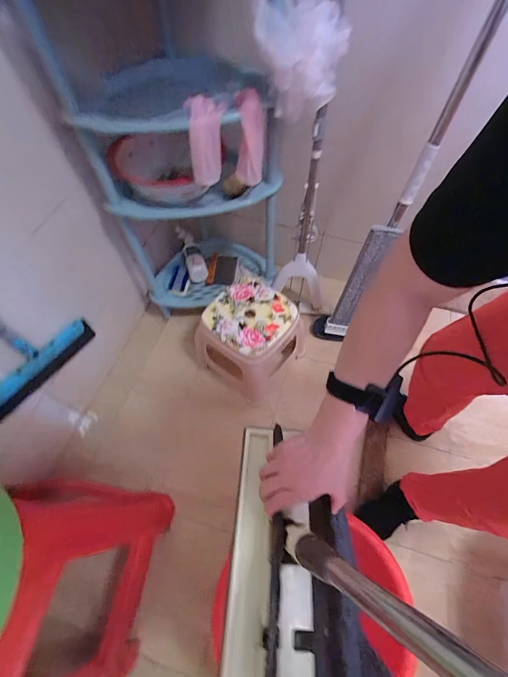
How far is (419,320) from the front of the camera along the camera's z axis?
31.5 cm

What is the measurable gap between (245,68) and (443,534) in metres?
1.312

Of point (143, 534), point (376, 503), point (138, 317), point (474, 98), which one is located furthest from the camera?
point (138, 317)

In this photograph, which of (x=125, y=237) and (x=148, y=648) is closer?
(x=148, y=648)

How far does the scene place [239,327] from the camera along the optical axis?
840 millimetres

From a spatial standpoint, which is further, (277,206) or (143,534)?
(277,206)

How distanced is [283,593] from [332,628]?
67 mm

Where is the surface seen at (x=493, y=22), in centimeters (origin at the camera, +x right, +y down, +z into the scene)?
(39.3, -51.3, 52.1)

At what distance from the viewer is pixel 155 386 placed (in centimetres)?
106.7

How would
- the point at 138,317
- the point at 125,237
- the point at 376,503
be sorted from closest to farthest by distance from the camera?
1. the point at 376,503
2. the point at 125,237
3. the point at 138,317

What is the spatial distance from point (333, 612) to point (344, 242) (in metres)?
1.064

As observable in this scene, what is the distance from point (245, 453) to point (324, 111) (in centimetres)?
74.0

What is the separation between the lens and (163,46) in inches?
25.11

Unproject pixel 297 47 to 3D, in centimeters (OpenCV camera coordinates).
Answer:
(7.5, -49.5, 54.9)

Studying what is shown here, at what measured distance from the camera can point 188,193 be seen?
0.804 m

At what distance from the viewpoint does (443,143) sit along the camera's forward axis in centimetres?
64.6

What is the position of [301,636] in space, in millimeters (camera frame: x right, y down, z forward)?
(53, 337, 309)

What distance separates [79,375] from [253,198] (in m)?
0.798

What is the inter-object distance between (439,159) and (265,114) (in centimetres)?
38.5

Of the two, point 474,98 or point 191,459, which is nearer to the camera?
point 474,98

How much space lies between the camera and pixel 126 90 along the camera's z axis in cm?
78.3

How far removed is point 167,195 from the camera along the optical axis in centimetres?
79.7

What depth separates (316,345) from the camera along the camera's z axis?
1.086 meters
